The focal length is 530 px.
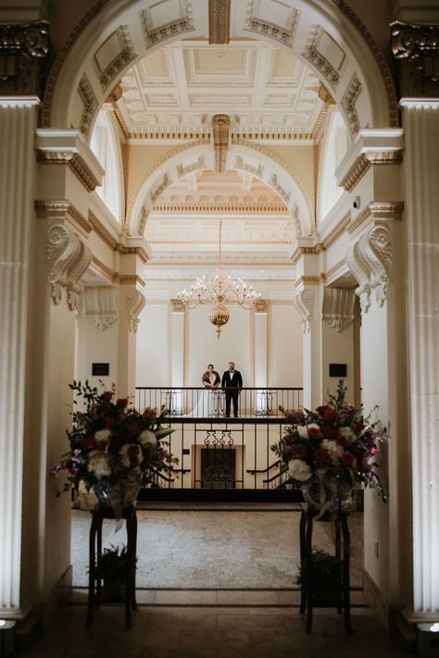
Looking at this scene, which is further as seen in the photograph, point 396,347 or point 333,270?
point 333,270

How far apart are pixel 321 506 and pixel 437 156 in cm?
266

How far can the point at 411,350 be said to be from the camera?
3.74 metres

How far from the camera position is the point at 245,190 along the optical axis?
11820mm

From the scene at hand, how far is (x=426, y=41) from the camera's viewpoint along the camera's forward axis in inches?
149

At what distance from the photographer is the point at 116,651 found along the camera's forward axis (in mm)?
3564

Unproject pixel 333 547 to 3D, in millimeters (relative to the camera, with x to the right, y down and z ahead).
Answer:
(1295, 2475, 5992)

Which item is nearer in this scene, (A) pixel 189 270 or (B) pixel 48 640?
(B) pixel 48 640

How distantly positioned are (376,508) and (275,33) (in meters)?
4.18

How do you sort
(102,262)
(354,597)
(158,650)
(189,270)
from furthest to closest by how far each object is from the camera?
(189,270), (102,262), (354,597), (158,650)

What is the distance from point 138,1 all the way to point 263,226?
997 cm

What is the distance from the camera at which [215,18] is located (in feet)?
15.1

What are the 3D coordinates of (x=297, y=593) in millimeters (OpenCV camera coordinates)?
(688, 2329, 4652)

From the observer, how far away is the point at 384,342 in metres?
3.96

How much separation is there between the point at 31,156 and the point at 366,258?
259 centimetres

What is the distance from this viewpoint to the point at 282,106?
762 centimetres

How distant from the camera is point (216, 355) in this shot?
16031 mm

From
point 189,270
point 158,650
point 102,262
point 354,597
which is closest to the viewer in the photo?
point 158,650

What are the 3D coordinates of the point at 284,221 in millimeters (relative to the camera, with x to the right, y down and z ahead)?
(1661, -2733, 13461)

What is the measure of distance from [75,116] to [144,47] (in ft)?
3.36

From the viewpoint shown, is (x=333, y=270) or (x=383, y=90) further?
(x=333, y=270)

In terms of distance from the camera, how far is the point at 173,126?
26.8 feet

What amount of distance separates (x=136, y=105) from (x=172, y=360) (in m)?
9.27
